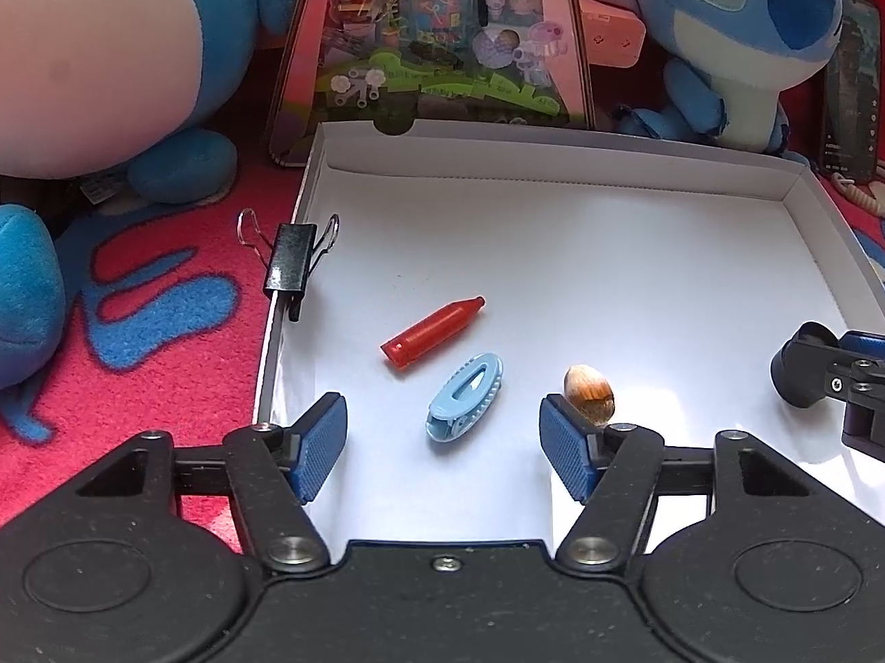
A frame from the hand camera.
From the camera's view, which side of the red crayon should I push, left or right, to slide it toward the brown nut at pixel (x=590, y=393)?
Left.
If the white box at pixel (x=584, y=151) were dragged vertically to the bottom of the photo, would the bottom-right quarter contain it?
Yes.
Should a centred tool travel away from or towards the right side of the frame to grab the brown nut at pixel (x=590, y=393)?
Towards.
